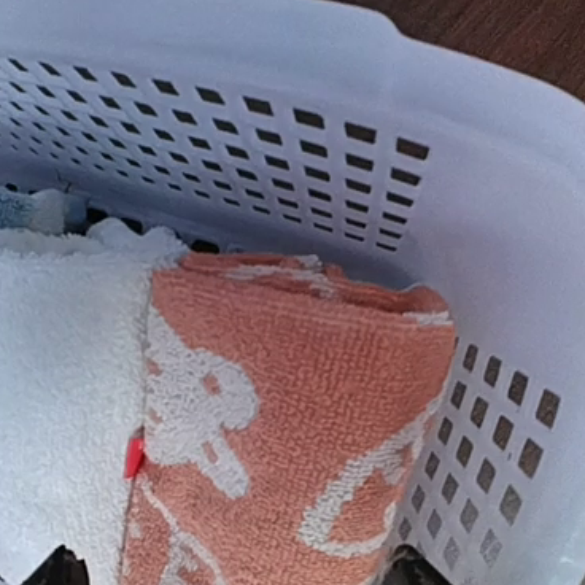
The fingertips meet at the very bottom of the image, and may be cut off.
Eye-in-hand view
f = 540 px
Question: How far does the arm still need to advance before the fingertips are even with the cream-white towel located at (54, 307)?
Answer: roughly 0.051 m

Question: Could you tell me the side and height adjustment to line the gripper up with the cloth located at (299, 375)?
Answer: right by 0.014 m, up by 0.028 m

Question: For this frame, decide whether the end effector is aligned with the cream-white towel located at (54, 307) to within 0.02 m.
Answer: nope

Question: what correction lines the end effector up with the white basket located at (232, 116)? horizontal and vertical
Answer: left by 0.000 m, up by 0.077 m

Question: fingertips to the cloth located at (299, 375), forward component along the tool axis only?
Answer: roughly 0.029 m

